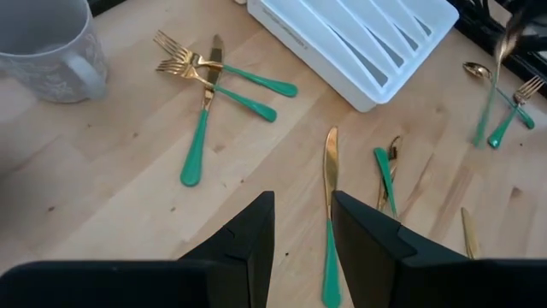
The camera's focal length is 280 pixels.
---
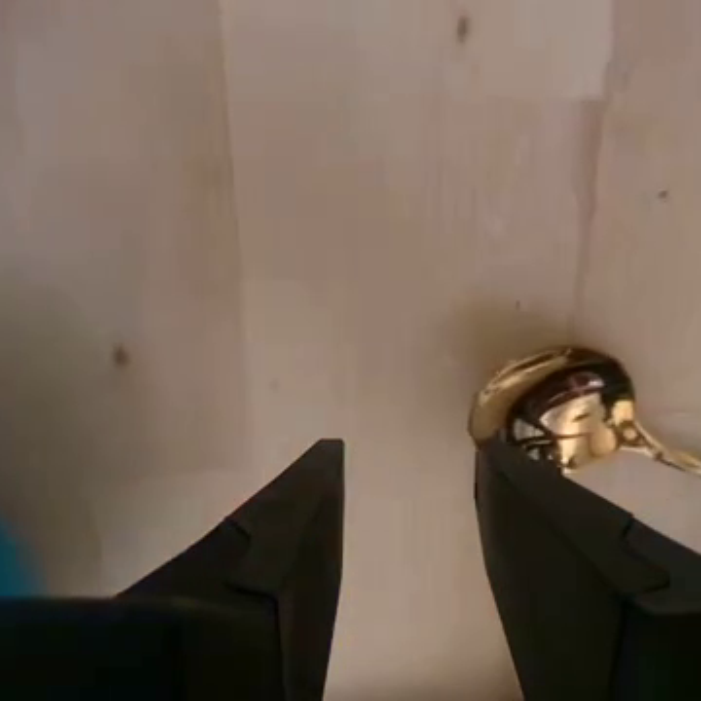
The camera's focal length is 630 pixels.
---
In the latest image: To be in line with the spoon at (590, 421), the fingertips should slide 52 millimeters right.
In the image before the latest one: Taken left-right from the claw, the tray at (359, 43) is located 128 millimeters right.
